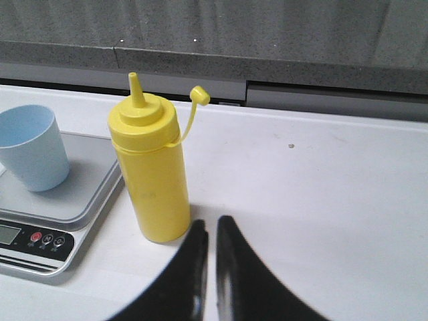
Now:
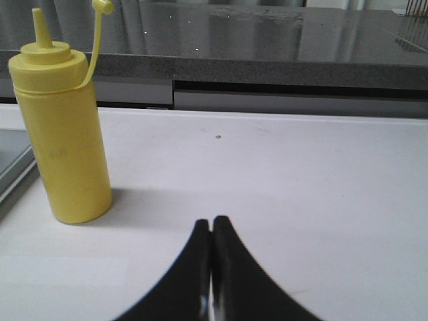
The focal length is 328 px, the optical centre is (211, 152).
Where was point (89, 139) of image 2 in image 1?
[175, 182]
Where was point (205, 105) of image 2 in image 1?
[279, 103]
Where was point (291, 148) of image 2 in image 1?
[369, 167]
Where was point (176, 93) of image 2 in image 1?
[249, 91]
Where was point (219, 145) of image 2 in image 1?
[292, 157]
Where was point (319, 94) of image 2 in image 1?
[409, 98]
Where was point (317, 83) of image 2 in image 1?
[408, 91]
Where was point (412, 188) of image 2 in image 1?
out of view
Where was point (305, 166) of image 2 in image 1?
[383, 193]
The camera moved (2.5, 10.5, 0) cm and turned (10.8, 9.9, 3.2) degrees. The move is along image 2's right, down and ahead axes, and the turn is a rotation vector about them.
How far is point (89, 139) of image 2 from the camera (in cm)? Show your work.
Same point in image 1: (175, 182)
Lens distortion: small
With the camera's turn undone = (175, 182) rotated by (-10.8, -9.9, -3.2) degrees = (117, 252)
Parallax in y = 252 - 139 = 113 px
Pixels from centre = 252 - 152 = 100 px
Depth = (focal length · move down - pixels from centre · move ahead) / parallax = (328 · 10.5 - 100 · 0) / 113 = (3444 - 0) / 113 = 3444 / 113 = 30.5 cm
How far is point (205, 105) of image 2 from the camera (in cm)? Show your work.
Same point in image 1: (279, 103)
Lens distortion: small
With the camera's turn undone = (279, 103) rotated by (-10.8, -9.9, -3.2) degrees = (220, 164)
Parallax in y = 164 - 105 = 59 px
Pixels from centre = 164 - 152 = 12 px
Depth = (focal length · move down - pixels from centre · move ahead) / parallax = (328 · 10.5 - 12 · 0) / 59 = (3444 - 0) / 59 = 3444 / 59 = 58.4 cm
